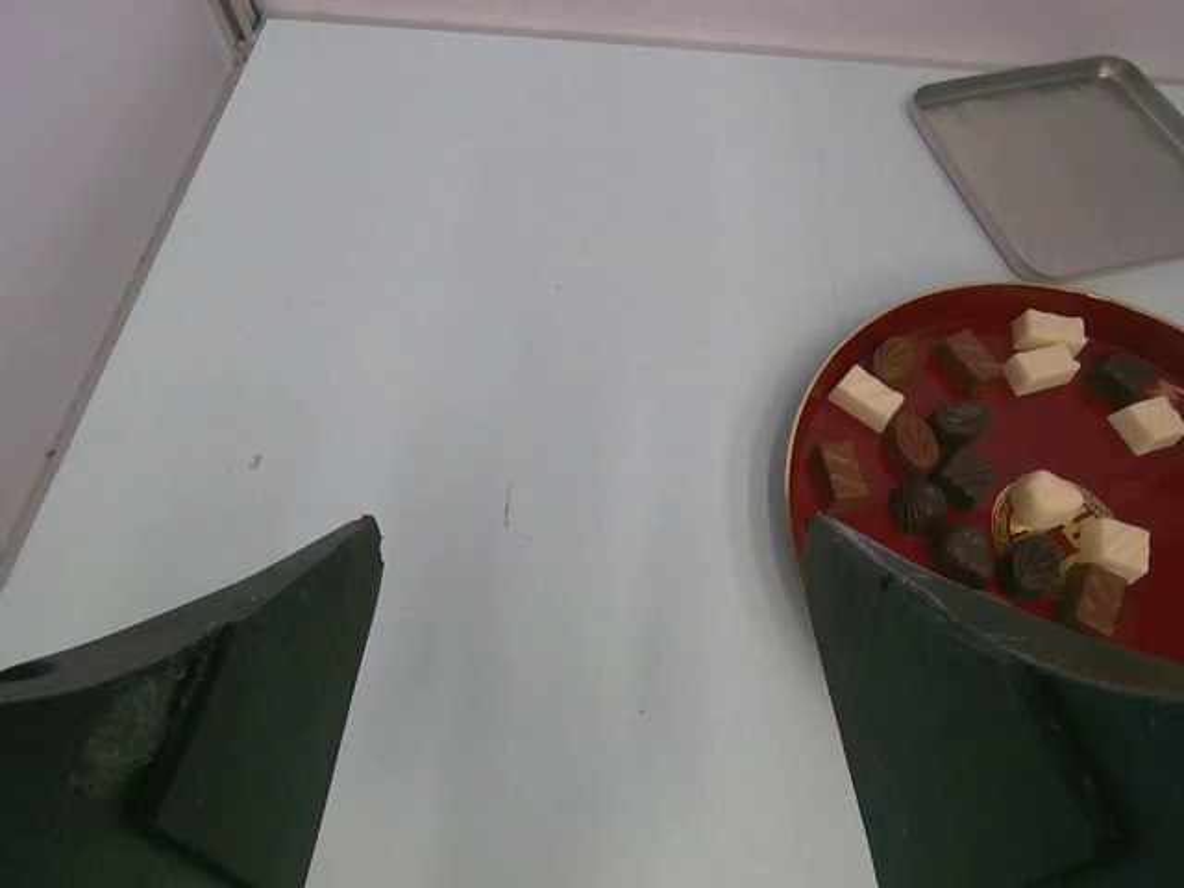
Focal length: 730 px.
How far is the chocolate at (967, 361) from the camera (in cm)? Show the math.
True size ≈ 3.4 cm
Edge pixels: (947, 338), (987, 383)
Size in the image = √((987 - 947)² + (383 - 338)²) = 60 px
Depth = focal length · true size / size in the image = 730 · 3.4 / 60 = 41.4 cm
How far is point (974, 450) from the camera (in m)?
0.397
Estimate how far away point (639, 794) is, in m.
0.320
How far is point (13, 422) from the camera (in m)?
0.399
